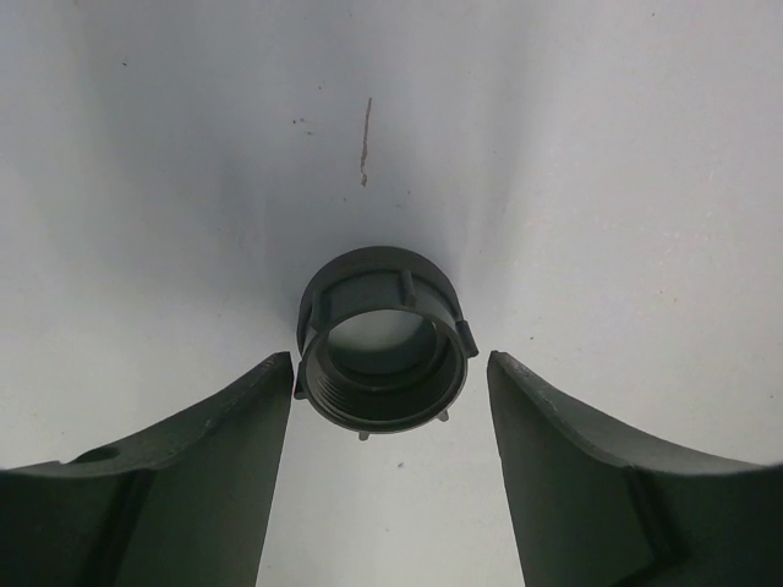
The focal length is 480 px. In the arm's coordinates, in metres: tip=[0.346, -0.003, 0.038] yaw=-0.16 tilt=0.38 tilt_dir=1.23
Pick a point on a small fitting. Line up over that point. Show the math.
Small fitting: pixel (383, 354)
Spot straight below the gripper: (386, 323)
Gap right in the picture ≈ -0.001 m
Gap up in the picture ≈ -0.013 m
Picture right, in the arm's axes = (cos(yaw), sin(yaw)) = (cos(-0.16), sin(-0.16)) = (0.987, -0.159)
Picture up, in the arm's axes = (-sin(yaw), cos(yaw)) = (0.159, 0.987)
Move = gap right * picture right + gap up * picture up = -0.001 * (0.987, -0.159) + (-0.013) * (0.159, 0.987) = (-0.003, -0.013) m
Target = tip + move = (0.346, -0.003) + (-0.003, -0.013) = (0.343, -0.016) m
Length of the move = sqrt((-0.003)^2 + (-0.013)^2) = 0.013 m
Already lined up (within 0.02 m)? 0.013 < 0.02, so yes
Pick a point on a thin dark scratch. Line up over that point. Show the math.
Thin dark scratch: pixel (365, 147)
Spot straight below the gripper: (386, 323)
Gap right in the picture ≈ -0.005 m
Gap up in the picture ≈ 0.058 m
Picture right, in the arm's axes = (cos(yaw), sin(yaw)) = (cos(-0.16), sin(-0.16)) = (0.987, -0.159)
Picture up, in the arm's axes = (-sin(yaw), cos(yaw)) = (0.159, 0.987)
Move = gap right * picture right + gap up * picture up = -0.005 * (0.987, -0.159) + 0.058 * (0.159, 0.987) = (0.004, 0.058) m
Target = tip + move = (0.346, -0.003) + (0.004, 0.058) = (0.350, 0.055) m
Length of the move = sqrt(0.004^2 + 0.058^2) = 0.058 m
Already lined up (within 0.02 m)? 0.058 >= 0.02, so no
